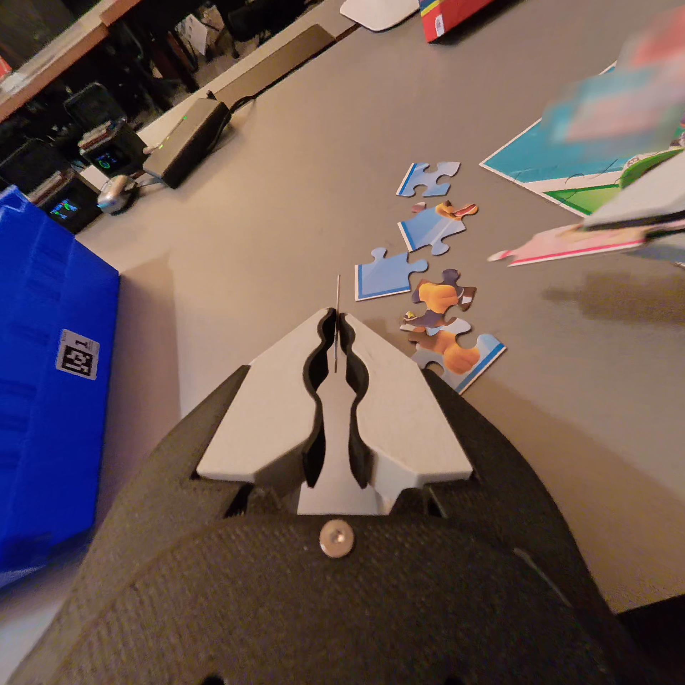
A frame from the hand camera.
Where along the depth axis is the point at (125, 294), counting from the camera in meters? Answer in JSON.
=> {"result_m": 0.312}
How far off is the point at (125, 294) from the point at (18, 394) in meters? Answer in JSON.
=> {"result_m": 0.153}
How do the point at (336, 497) and the point at (584, 517) compare, which is closer to the camera? Answer in JSON.
=> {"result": "point at (584, 517)"}
Between the point at (642, 209) and the point at (20, 343), which is further from where the shot was taken? Answer in JSON.
=> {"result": "point at (20, 343)"}
What's the depth to the point at (229, 300) in meters? Answer in JSON.
=> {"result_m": 0.248}
What distance separates the point at (18, 394) from the camera in meters? Answer in JSON.
=> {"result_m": 0.187}
